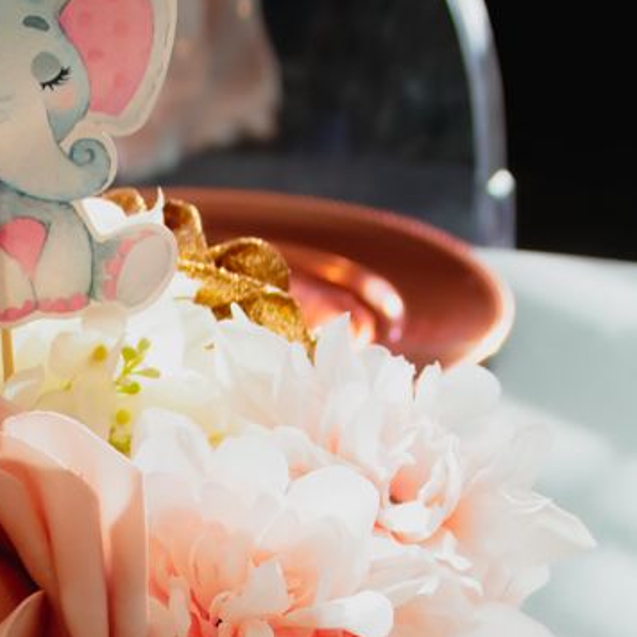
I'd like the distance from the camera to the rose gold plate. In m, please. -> 1.80 m
